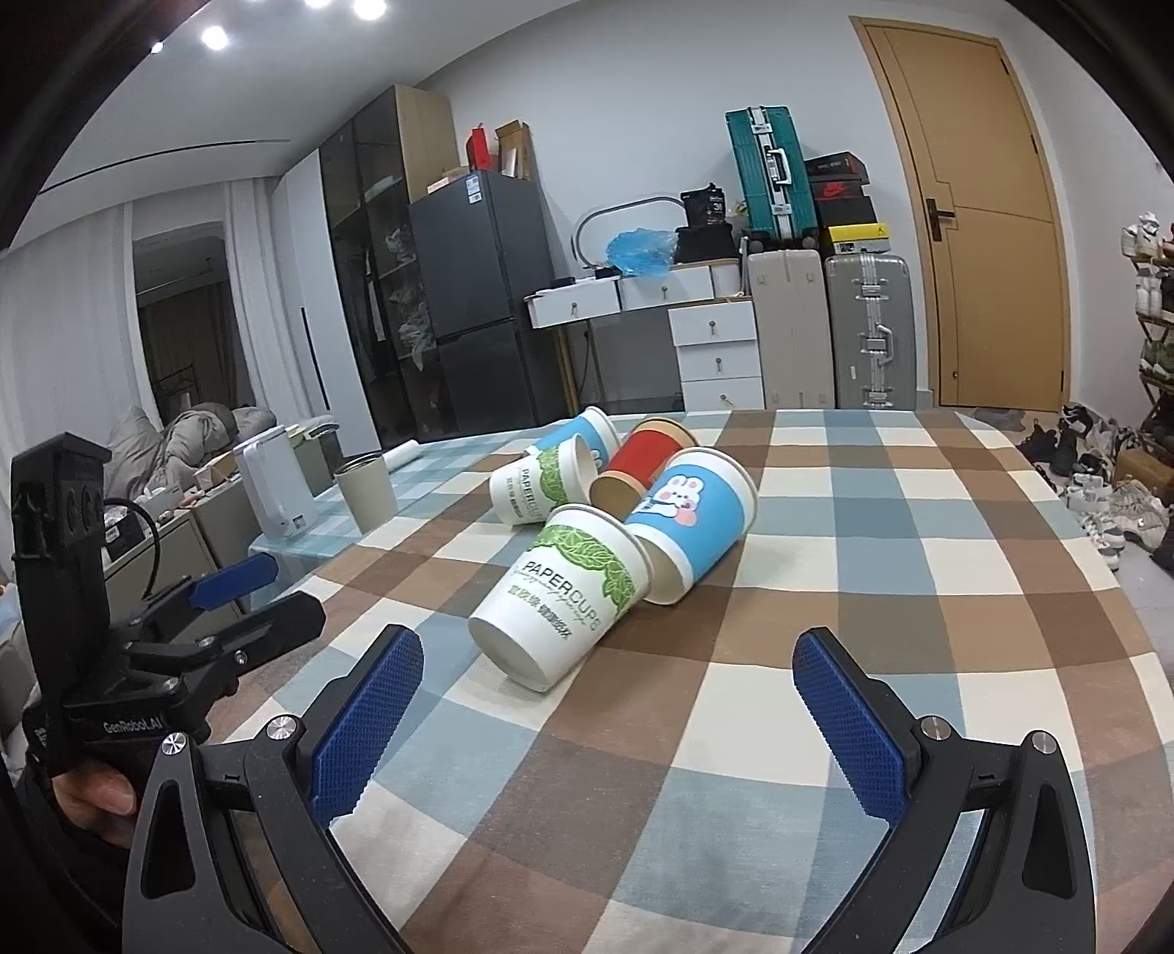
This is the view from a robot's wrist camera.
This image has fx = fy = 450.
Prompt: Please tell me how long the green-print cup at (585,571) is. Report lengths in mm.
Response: I'd say 103 mm.

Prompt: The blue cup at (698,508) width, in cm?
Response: About 6.3 cm across.

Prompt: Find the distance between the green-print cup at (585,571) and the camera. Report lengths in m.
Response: The depth is 0.229 m.

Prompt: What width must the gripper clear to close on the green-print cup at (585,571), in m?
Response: Approximately 0.060 m.

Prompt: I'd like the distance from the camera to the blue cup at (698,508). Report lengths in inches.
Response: The camera is 10.7 in from the blue cup at (698,508).

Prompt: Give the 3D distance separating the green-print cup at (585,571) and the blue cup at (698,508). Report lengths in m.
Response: Around 0.085 m, point to point.

